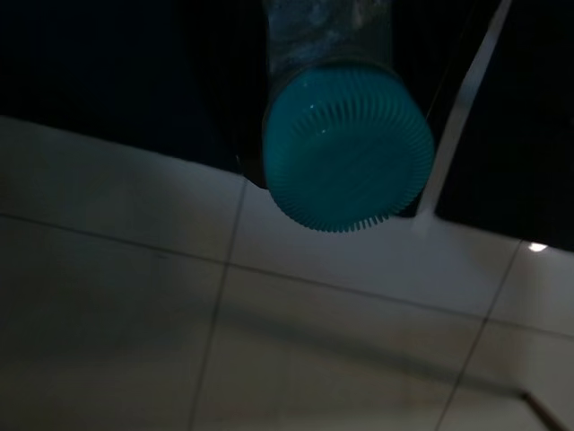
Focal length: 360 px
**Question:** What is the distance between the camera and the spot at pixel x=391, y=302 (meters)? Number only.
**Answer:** 0.635

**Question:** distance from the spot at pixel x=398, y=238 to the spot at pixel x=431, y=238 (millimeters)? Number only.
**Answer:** 57

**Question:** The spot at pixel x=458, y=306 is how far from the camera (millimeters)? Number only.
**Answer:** 644

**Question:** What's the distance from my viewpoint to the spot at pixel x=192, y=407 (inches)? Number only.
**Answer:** 27.2

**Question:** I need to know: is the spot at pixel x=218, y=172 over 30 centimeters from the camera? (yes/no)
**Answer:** Yes.

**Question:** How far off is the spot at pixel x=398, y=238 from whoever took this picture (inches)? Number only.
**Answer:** 23.5

